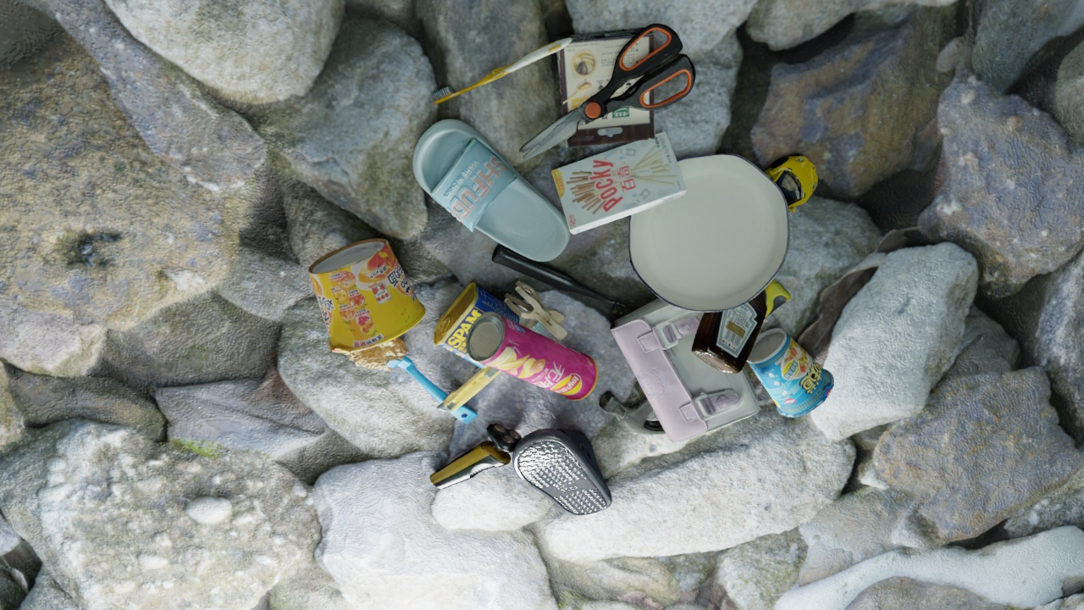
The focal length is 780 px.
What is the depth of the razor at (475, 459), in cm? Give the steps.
Opposite edges: (442, 488), (511, 429)
Actual size across the line of sight: about 14.4 cm
Apparent size = sqrt((511 - 442)^2 + (488 - 429)^2) = 91 px
Depth = focal length * actual size / apparent size = 780 * 14.4 / 91 = 123.4 cm
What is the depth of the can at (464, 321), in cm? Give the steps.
Opposite edges: (497, 298), (453, 353)
Actual size across the line of sight: about 10.0 cm
Apparent size = sqrt((497 - 453)^2 + (353 - 298)^2) = 70 px
Depth = focal length * actual size / apparent size = 780 * 10.0 / 70 = 111.4 cm
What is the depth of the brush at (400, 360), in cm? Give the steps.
Opposite edges: (346, 352), (472, 420)
Actual size across the line of sight: about 21.2 cm
Apparent size = sqrt((472 - 346)^2 + (420 - 352)^2) = 143 px
Depth = focal length * actual size / apparent size = 780 * 21.2 / 143 = 115.6 cm
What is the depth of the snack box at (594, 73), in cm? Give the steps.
Opposite edges: (611, 30), (611, 145)
Actual size across the line of sight: about 13.9 cm
Apparent size = 145 - 30 = 115 px
Depth = focal length * actual size / apparent size = 780 * 13.9 / 115 = 94.3 cm
